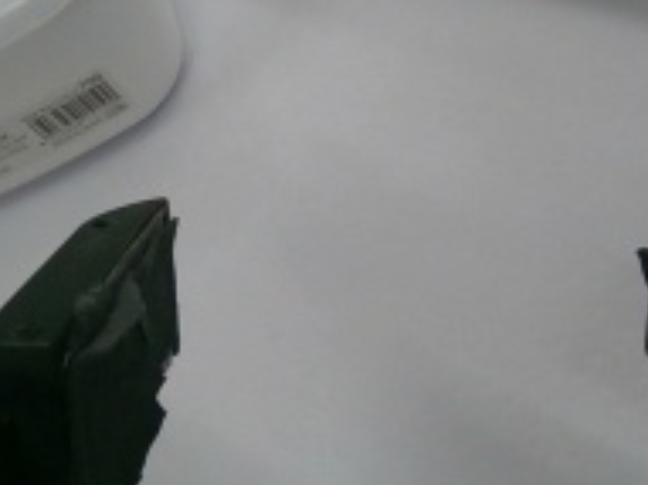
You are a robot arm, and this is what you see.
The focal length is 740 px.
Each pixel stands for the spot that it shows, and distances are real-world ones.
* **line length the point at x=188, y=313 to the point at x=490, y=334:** 8 centimeters
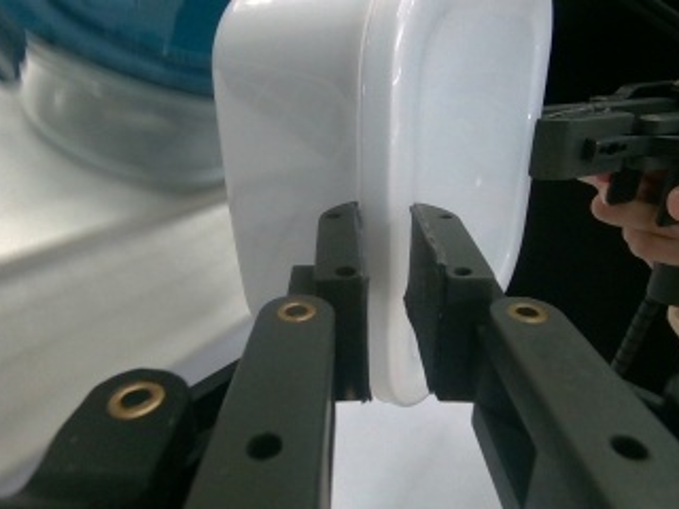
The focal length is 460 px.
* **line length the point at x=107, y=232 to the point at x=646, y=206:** 43 centimeters
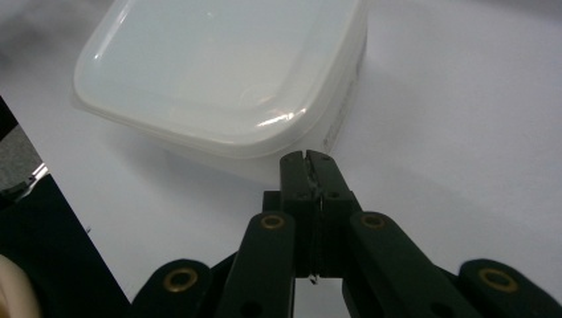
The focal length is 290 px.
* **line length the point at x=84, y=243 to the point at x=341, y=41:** 19 centimeters
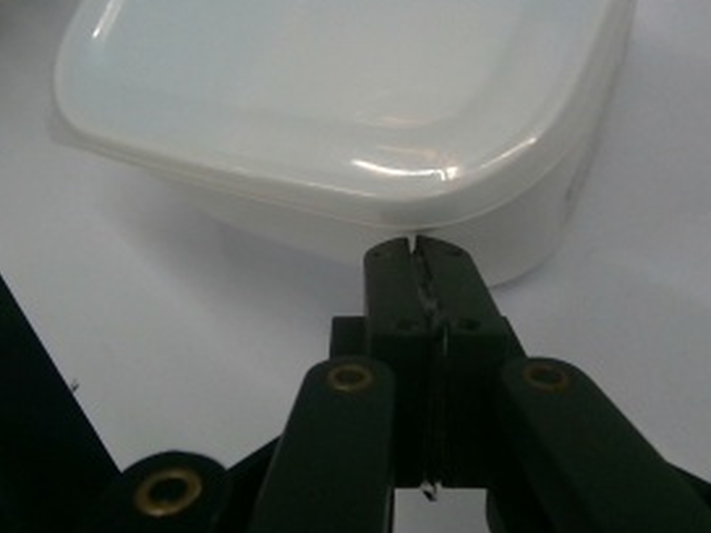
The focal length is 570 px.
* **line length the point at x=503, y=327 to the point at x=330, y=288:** 9 centimeters
